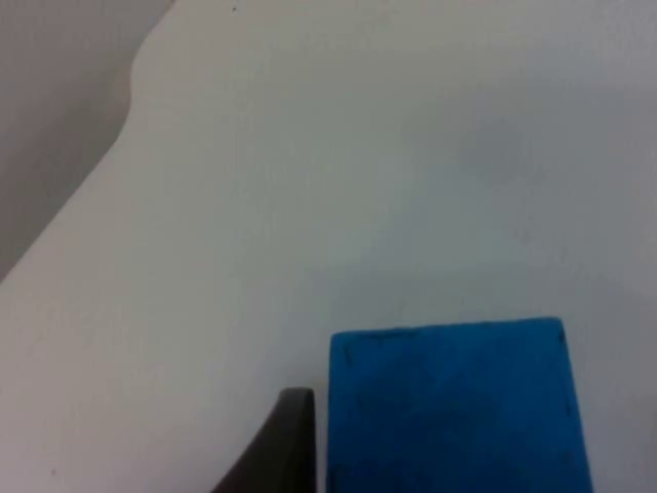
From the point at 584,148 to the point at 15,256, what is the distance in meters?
0.21

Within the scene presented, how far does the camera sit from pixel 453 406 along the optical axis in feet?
0.40

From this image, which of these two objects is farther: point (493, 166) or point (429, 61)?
point (429, 61)

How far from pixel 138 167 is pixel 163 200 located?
24mm

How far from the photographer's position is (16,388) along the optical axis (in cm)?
21.5

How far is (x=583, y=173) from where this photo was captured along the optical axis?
7.80 inches

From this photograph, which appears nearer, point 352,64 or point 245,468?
point 245,468

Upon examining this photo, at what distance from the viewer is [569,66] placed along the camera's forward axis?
221 millimetres

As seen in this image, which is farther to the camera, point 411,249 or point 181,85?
point 181,85

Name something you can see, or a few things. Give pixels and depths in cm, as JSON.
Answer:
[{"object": "blue cube", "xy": [457, 406], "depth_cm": 12.1}]

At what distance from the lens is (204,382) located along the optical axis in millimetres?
196

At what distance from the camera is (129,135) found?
0.27 m

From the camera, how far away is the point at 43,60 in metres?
0.27

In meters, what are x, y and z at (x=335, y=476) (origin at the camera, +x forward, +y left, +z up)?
(0.121, 0.000, -0.042)

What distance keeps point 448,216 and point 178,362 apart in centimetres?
9.9

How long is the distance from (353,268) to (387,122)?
0.202 feet

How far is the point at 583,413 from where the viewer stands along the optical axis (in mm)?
162

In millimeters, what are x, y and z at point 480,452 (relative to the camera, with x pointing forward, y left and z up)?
(115, -27, -35)
